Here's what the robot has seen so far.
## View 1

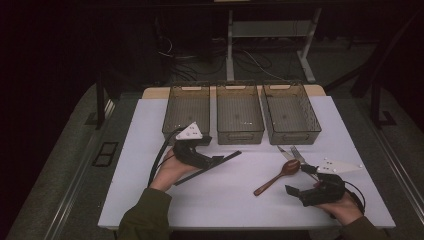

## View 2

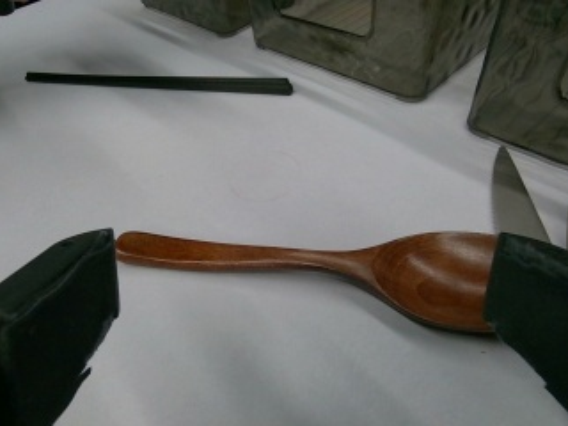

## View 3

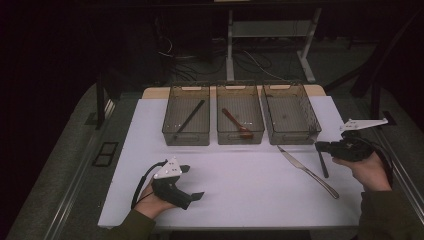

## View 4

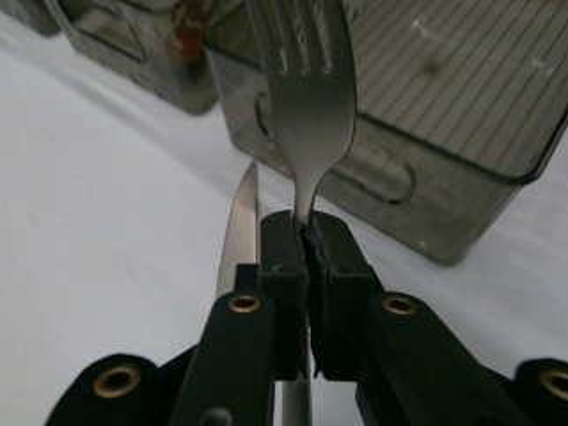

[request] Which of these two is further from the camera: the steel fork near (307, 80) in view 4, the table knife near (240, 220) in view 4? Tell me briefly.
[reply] Looks like the table knife.
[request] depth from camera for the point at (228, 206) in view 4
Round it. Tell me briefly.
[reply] Roughly 22 cm.
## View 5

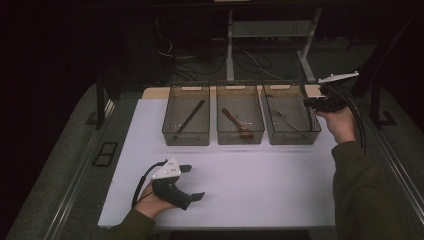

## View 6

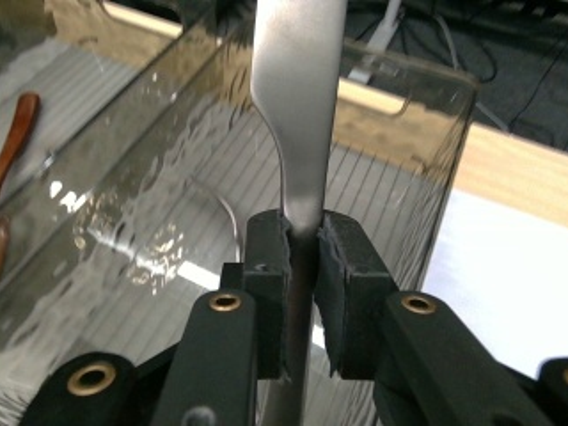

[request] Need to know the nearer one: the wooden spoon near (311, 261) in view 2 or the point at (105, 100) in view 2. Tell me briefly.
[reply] It looks like the wooden spoon near (311, 261) in view 2 is nearer.
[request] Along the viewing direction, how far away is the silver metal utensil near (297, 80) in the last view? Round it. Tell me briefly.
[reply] I'd say 9 cm.
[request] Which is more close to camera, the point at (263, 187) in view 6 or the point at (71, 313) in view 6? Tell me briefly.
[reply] Going with the point at (71, 313) in view 6.
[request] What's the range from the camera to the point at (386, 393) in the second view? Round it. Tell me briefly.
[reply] About 13 cm.
